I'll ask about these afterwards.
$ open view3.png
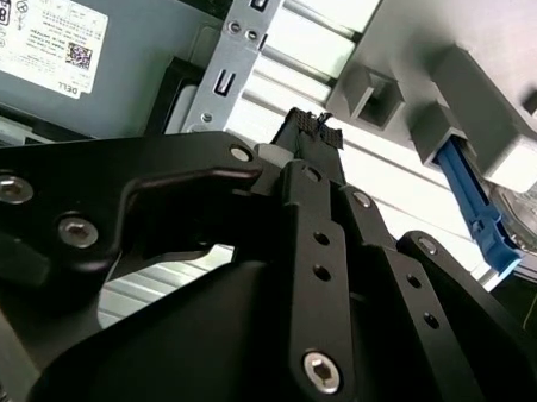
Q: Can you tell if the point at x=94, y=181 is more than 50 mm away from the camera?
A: Yes.
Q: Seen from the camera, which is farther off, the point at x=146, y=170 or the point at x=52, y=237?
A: The point at x=146, y=170.
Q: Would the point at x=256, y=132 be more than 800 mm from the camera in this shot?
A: No.
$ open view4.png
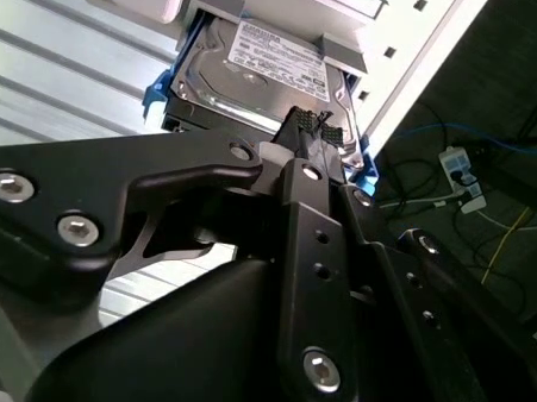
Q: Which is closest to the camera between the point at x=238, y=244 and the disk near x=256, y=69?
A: The point at x=238, y=244.
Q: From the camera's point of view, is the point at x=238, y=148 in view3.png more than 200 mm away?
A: No.
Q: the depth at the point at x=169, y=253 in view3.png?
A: 103 mm.
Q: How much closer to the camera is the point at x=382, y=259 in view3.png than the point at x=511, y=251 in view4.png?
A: 1403 mm.
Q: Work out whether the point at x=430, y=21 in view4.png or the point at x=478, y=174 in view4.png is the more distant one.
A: The point at x=478, y=174 in view4.png.
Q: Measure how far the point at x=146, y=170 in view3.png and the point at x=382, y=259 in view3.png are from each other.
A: 52 mm.
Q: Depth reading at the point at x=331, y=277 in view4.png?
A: 86 mm.
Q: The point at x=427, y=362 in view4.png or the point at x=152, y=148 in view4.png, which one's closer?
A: The point at x=427, y=362 in view4.png.
